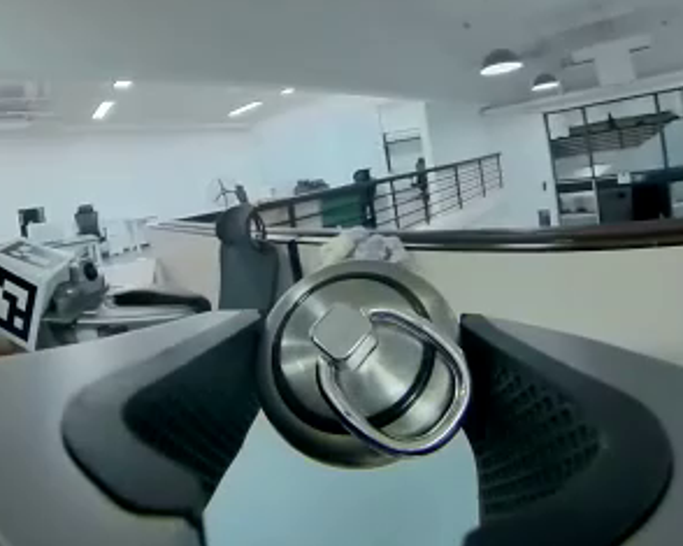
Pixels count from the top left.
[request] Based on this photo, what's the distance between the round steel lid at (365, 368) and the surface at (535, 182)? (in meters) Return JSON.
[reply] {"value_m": 7.63}
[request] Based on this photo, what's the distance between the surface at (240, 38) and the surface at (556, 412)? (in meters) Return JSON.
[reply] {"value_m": 3.53}
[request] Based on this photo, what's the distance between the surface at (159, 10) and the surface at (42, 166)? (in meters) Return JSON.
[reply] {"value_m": 3.98}
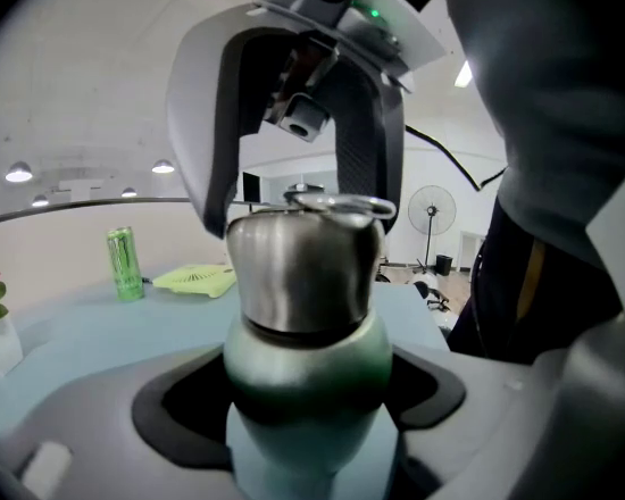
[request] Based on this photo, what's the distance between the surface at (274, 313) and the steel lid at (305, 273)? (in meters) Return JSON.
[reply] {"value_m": 0.02}
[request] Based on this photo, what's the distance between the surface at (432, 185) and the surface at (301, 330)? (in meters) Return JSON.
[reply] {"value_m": 3.25}
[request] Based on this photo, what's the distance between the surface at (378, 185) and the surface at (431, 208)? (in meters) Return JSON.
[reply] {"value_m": 3.12}
